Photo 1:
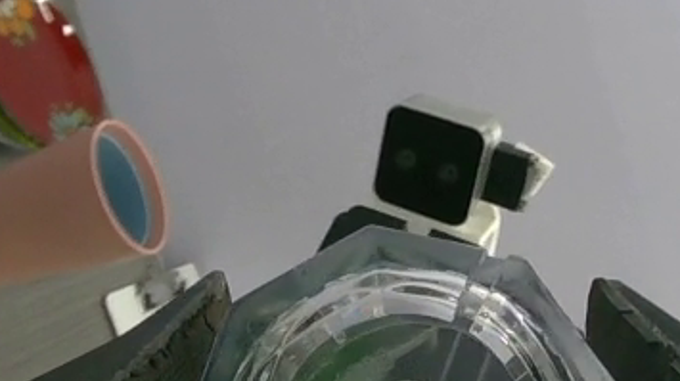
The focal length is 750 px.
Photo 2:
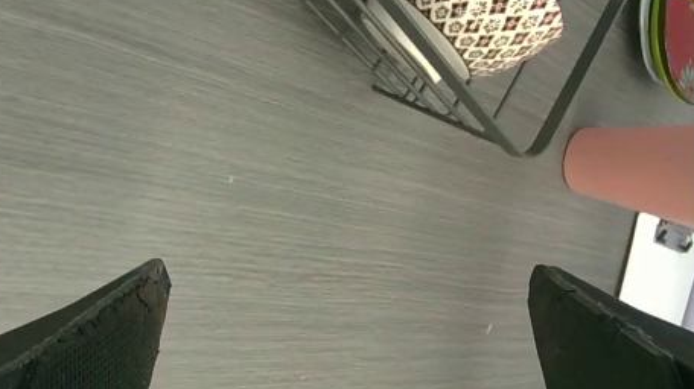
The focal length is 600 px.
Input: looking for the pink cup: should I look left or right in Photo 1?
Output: left
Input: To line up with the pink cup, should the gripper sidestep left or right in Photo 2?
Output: right
